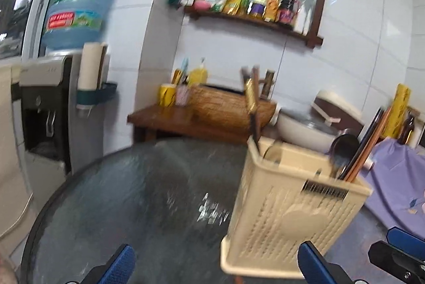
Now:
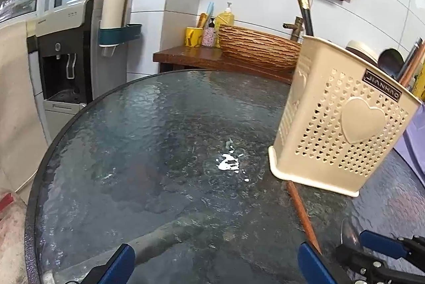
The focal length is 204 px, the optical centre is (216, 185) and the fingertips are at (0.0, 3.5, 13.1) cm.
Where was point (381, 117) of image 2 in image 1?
[323, 217]
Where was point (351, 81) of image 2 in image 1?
[290, 192]
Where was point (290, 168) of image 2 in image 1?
[237, 264]
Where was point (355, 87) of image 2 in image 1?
[295, 197]
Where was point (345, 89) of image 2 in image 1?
[284, 200]
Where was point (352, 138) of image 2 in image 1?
[294, 236]
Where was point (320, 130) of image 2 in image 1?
[262, 234]
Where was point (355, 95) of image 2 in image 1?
[295, 203]
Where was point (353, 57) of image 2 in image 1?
[290, 176]
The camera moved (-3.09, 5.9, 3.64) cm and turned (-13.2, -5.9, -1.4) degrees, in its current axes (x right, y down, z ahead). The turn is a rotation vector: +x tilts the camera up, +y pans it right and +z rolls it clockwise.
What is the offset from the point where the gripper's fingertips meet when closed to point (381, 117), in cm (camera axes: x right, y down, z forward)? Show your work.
In image 1: (323, 217)
Lens distortion: too large to triangulate
Estimated depth ~ 14.5 cm
Right of the camera ~ 16.3 cm
Down from the camera ~ -6.7 cm
Offset = (right, down, depth) - fingertips = (16.3, -6.7, 14.5) - (0.0, 3.5, 13.1) = (16.3, -10.2, 1.4) cm
Is that point where the fingertips would close? no
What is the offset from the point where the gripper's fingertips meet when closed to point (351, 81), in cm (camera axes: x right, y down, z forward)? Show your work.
In image 1: (290, 192)
Lens distortion: too large to triangulate
Estimated depth ~ 13.2 cm
Right of the camera ~ 11.7 cm
Down from the camera ~ -9.1 cm
Offset = (right, down, depth) - fingertips = (11.7, -9.1, 13.2) - (0.0, 3.5, 13.1) = (11.7, -12.6, 0.1) cm
Is that point where the fingertips would close? no
